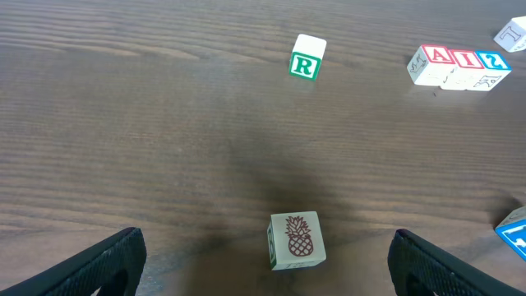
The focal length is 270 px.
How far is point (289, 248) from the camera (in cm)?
15.6
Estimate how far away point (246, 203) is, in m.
0.201
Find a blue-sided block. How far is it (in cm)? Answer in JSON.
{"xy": [510, 230], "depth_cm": 19.6}
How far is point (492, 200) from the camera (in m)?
0.221
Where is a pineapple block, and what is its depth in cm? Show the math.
Pixel: (297, 247)
Edge pixels: (293, 213), (299, 267)
Size in the image = √((299 − 293)² + (267 − 213)²) = 54 px
Physical size ≈ 3.2 cm
Depth = focal length × physical size ÷ size in the image = 270 × 3.2 ÷ 54 = 16.0 cm
